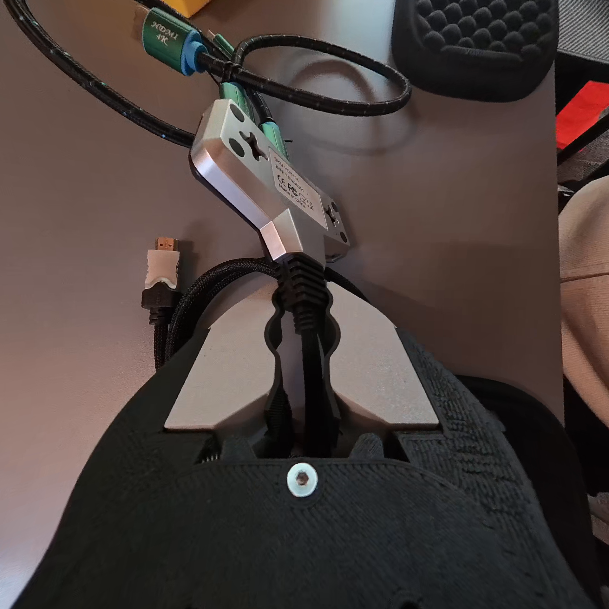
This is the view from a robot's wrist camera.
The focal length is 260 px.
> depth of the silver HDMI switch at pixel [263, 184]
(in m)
0.101 m
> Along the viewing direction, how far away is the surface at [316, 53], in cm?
21.3 cm
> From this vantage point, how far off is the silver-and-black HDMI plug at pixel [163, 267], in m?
0.161 m
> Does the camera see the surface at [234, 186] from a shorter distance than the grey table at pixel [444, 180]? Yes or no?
yes
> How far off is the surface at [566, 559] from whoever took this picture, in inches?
4.8 in
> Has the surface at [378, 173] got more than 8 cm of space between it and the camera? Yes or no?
yes
